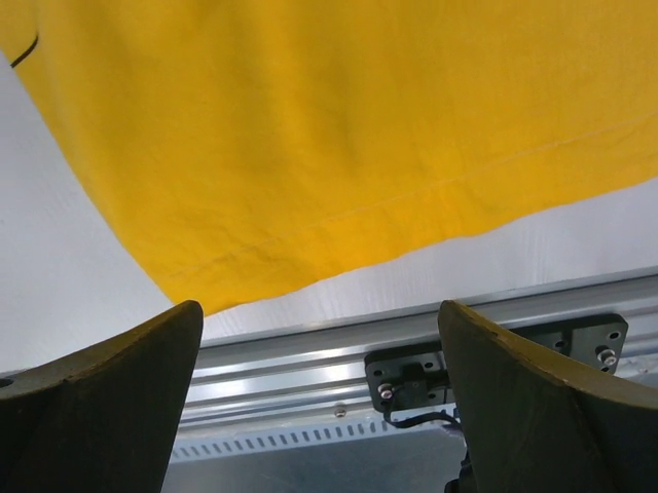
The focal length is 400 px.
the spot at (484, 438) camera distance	11 cm.
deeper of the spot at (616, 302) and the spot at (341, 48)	The spot at (616, 302).
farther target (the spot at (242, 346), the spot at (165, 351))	The spot at (242, 346).
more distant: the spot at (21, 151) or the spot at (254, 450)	The spot at (254, 450).
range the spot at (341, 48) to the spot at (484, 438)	17 cm.
